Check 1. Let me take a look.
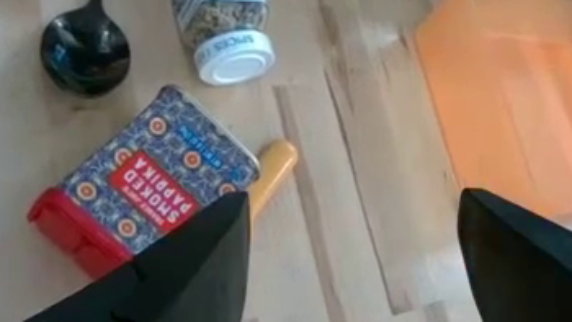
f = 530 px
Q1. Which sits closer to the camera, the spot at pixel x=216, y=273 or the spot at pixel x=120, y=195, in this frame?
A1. the spot at pixel x=216, y=273

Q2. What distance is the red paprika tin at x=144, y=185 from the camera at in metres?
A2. roughly 0.241 meters

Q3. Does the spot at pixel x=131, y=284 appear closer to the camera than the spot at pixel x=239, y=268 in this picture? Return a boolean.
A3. true

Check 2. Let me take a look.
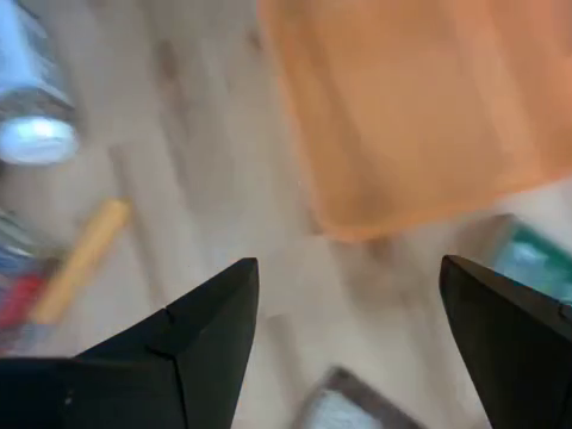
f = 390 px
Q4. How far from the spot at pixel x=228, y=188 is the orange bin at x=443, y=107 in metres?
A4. roughly 0.170 meters

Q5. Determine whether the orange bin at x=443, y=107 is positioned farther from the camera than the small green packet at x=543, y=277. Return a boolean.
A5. true

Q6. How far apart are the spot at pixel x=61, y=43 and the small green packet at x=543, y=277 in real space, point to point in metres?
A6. roughly 0.381 meters

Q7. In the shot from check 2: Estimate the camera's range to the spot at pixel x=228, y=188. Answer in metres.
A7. roughly 0.288 meters

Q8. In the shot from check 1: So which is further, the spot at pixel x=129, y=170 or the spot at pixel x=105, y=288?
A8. the spot at pixel x=129, y=170

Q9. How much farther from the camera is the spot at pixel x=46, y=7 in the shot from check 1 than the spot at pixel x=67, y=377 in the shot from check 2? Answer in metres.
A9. 0.255 meters

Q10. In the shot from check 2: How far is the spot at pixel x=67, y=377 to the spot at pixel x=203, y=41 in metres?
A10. roughly 0.299 meters

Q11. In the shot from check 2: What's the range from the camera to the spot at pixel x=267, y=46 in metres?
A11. roughly 0.294 meters

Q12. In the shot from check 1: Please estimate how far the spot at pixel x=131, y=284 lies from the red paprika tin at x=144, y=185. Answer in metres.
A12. roughly 0.176 meters

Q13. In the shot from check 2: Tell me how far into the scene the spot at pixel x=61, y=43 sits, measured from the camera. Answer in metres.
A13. roughly 0.303 meters

